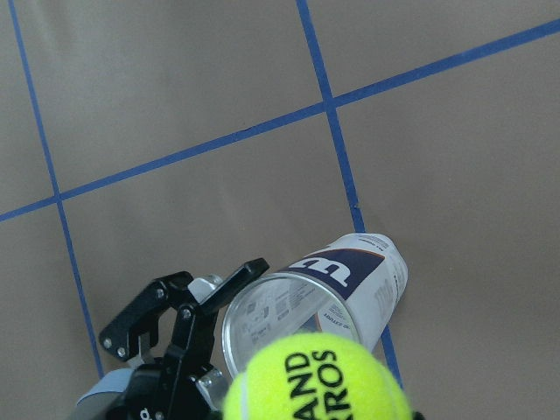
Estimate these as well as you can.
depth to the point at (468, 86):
34.3cm.
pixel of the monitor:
Not in this picture.
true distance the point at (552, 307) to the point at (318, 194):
22.2cm.
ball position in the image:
(319, 381)
